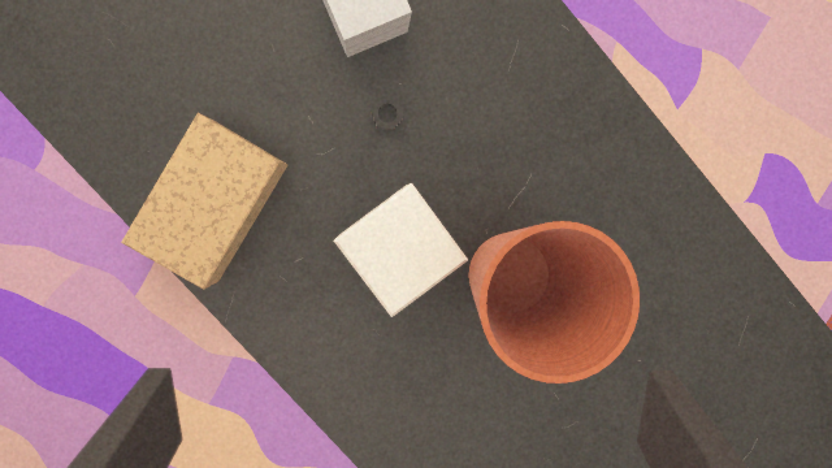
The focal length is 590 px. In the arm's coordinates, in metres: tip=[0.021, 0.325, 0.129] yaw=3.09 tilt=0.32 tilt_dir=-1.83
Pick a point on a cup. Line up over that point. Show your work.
Cup: at (555, 299)
Where the gripper would land: (390, 296)
Offset right in the picture ≈ 0.090 m
Offset up in the picture ≈ -0.007 m
Picture right, in the arm's axes = (cos(yaw), sin(yaw)) = (cos(3.09), sin(3.09)) = (-0.999, 0.052)
Picture up, in the arm's axes = (-sin(yaw), cos(yaw)) = (-0.052, -0.999)
Move = offset right × picture right + offset up × picture up = 0.090 × (-0.999, 0.052) + (-0.007) × (-0.052, -0.999) = (-0.090, 0.012) m
New position = tip + move = (0.021, 0.325) + (-0.090, 0.012) = (-0.069, 0.337) m
Length of the move = √((-0.090)² + 0.012²) = 0.091 m
Lined up to begin with (within 0.02 m)? 0.091 ≥ 0.02, so no
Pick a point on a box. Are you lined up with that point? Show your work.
Box: at (204, 202)
Where the gripper would land: (390, 296)
Offset right in the picture ≈ -0.093 m
Offset up in the picture ≈ 0.045 m
Picture right, in the arm's axes = (cos(yaw), sin(yaw)) = (cos(3.09), sin(3.09)) = (-0.999, 0.052)
Picture up, in the arm's axes = (-sin(yaw), cos(yaw)) = (-0.052, -0.999)
Move = offset right × picture right + offset up × picture up = -0.093 × (-0.999, 0.052) + 0.045 × (-0.052, -0.999) = (0.091, -0.050) m
New position = tip + move = (0.021, 0.325) + (0.091, -0.050) = (0.112, 0.275) m
Length of the move = √(0.091² + (-0.050)²) = 0.104 m
Lined up (within 0.02 m)? 0.104 ≥ 0.02, so no
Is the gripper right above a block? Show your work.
Block: at (368, 21)
Where the gripper would land: (390, 296)
Offset right in the picture ≈ -0.011 m
Offset up in the picture ≈ 0.135 m
Picture right, in the arm's axes = (cos(yaw), sin(yaw)) = (cos(3.09), sin(3.09)) = (-0.999, 0.052)
Picture up, in the arm's axes = (-sin(yaw), cos(yaw)) = (-0.052, -0.999)
Move = offset right × picture right + offset up × picture up = -0.011 × (-0.999, 0.052) + 0.135 × (-0.052, -0.999) = (0.004, -0.135) m
New position = tip + move = (0.021, 0.325) + (0.004, -0.135) = (0.025, 0.190) m
Length of the move = √(0.004² + (-0.135)²) = 0.135 m
Lined up (within 0.02 m)? 0.135 ≥ 0.02, so no
